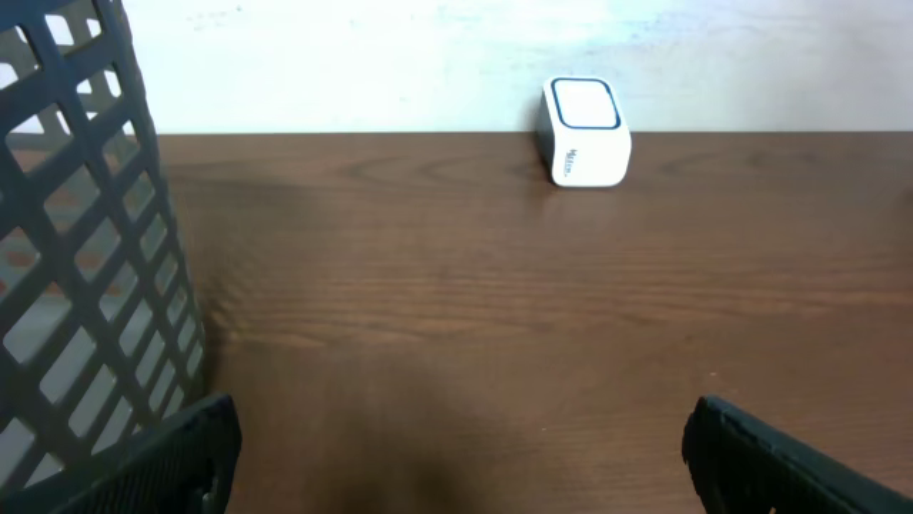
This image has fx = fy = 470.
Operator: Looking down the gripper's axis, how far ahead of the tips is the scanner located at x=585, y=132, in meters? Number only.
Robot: 0.427
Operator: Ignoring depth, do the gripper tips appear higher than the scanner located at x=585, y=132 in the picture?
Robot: Nope.
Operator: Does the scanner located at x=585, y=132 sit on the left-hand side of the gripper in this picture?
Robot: Nope.
